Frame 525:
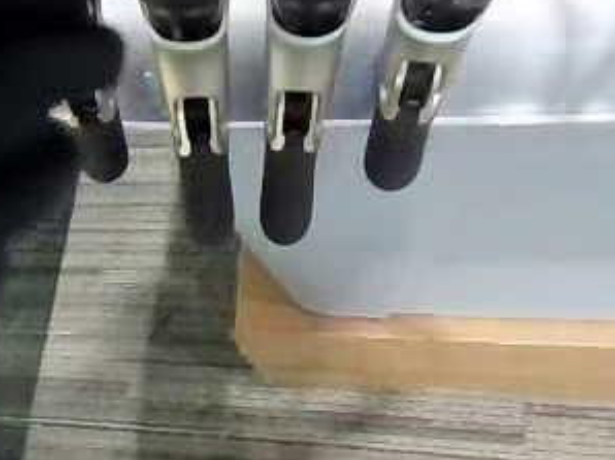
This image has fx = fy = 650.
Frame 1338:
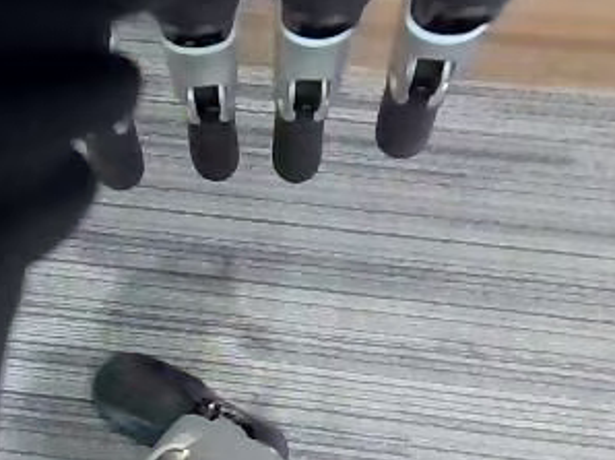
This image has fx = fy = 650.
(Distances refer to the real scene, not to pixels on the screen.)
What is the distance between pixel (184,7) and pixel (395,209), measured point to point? approx. 0.534 m
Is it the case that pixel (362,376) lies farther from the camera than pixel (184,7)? yes
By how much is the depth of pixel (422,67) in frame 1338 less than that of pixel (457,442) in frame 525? 0.452 m
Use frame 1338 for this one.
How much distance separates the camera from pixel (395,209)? approx. 0.637 m
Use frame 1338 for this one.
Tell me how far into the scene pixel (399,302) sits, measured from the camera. approx. 0.614 m
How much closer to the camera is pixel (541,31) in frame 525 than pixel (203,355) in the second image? 0.400 m
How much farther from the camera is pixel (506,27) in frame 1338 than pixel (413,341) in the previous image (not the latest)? 0.152 m
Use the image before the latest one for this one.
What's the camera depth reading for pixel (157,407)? approx. 0.624 m
